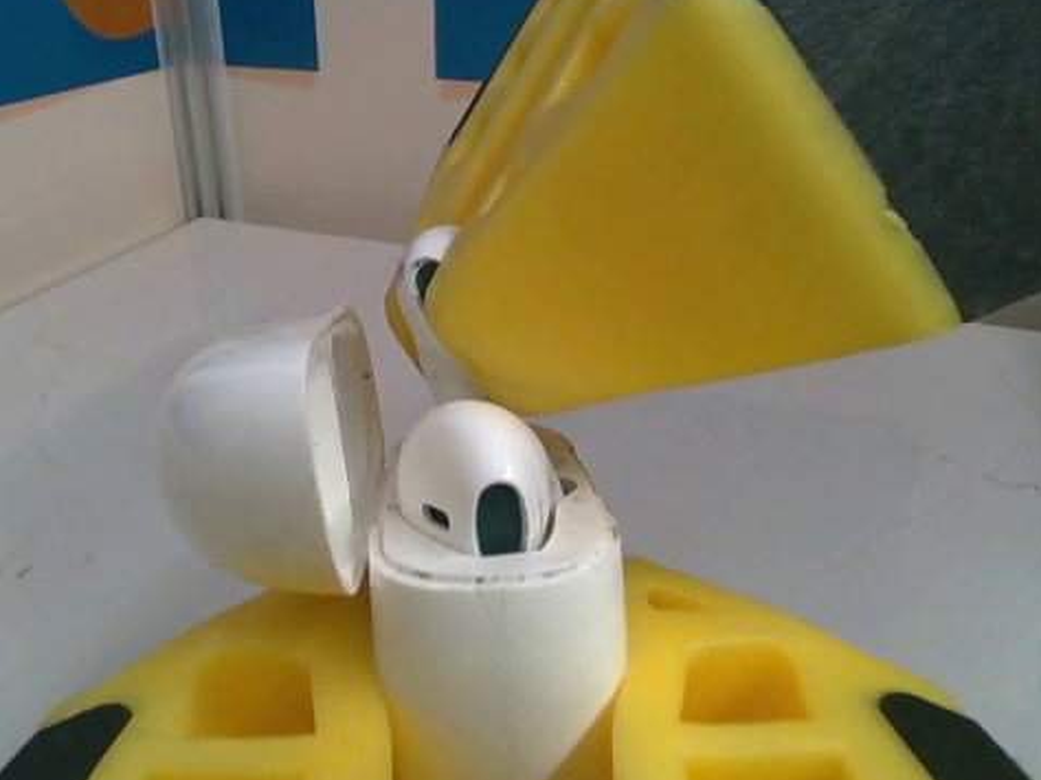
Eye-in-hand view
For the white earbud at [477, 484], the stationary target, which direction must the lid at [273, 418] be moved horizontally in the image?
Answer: right
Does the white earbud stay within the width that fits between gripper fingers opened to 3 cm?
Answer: yes
